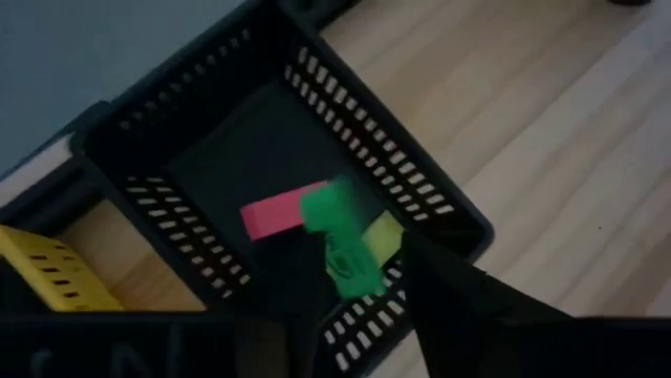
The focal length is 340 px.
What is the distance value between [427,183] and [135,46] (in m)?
0.176

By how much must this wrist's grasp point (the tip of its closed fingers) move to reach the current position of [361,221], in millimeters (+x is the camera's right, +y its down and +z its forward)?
(3, -3, 81)

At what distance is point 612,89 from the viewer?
0.226m

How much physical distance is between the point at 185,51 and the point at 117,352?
136 mm

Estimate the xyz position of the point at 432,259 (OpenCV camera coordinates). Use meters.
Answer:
(0.023, 0.017, 0.083)

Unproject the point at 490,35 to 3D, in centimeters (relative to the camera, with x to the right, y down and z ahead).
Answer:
(9.8, -10.1, 21.8)

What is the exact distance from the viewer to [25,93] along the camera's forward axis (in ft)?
0.592

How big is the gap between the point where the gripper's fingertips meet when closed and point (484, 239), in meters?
0.068

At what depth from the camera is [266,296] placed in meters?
0.065

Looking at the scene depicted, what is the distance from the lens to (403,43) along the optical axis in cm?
20.8

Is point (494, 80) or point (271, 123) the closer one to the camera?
point (271, 123)

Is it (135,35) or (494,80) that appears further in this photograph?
(494,80)

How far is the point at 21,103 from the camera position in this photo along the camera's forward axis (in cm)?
17.9

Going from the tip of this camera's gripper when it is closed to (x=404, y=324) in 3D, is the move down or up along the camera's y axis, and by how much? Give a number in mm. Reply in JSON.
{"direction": "down", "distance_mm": 39}

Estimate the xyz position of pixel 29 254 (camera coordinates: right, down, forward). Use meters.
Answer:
(-0.122, 0.025, 0.133)

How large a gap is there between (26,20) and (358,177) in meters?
0.201

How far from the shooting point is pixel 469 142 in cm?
20.8

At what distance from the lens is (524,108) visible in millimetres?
216

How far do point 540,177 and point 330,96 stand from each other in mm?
144

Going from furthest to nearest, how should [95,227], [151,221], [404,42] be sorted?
[404,42] > [95,227] > [151,221]

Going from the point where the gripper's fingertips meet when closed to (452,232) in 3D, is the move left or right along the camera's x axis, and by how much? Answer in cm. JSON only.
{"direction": "right", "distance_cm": 4.6}

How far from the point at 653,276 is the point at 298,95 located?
25.1cm

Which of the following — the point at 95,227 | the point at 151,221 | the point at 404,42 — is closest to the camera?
the point at 151,221

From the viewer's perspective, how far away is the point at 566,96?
22.1 centimetres

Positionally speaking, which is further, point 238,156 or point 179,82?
point 238,156

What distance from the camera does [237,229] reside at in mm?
183

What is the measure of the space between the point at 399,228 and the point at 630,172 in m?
0.165
